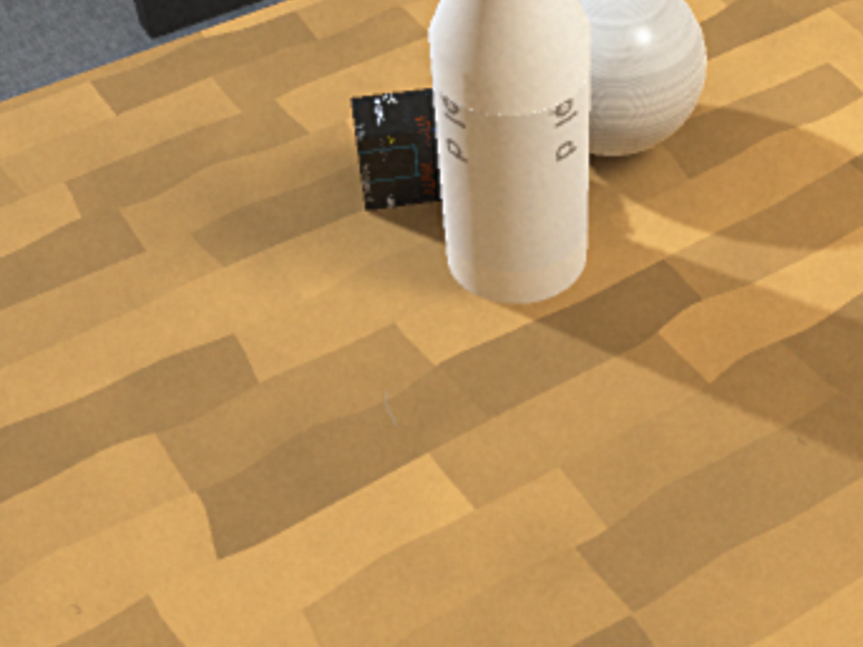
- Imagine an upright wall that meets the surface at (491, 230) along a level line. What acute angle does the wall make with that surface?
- ~0°
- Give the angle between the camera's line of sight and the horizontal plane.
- ~47°
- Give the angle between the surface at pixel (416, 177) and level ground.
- ~90°
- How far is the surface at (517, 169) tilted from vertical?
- ~0°
